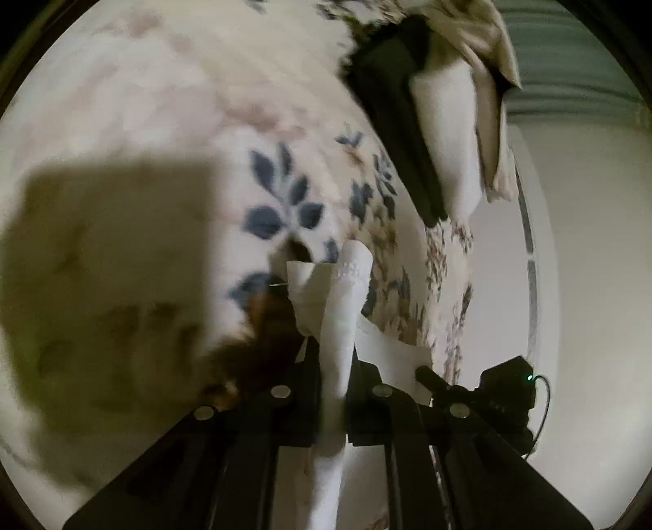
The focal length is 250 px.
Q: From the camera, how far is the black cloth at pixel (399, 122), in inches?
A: Roughly 8.3 in from the viewpoint.
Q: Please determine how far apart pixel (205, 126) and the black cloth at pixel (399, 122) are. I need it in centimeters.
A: Somewhere around 20.1 cm.
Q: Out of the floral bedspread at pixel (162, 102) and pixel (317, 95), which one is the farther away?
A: Pixel (317, 95) is the more distant one.
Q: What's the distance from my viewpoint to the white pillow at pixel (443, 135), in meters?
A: The camera is 0.201 m from the white pillow at pixel (443, 135).
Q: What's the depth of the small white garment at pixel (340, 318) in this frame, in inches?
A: The depth is 3.8 in.
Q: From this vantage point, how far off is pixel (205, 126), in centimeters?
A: Estimated at 8.6 cm.
